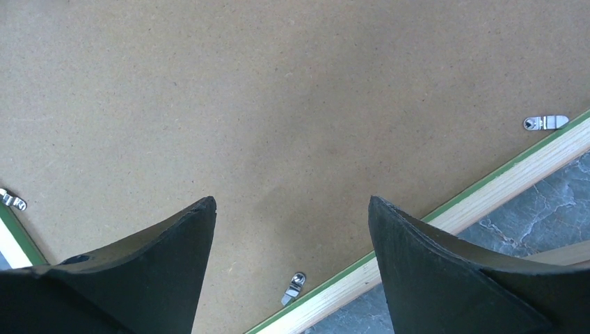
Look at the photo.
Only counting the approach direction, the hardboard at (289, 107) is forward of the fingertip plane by 6.8 centimeters.
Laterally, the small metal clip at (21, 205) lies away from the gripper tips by 19.2 centimeters to the left.
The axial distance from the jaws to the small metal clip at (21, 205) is 3.2 centimeters.
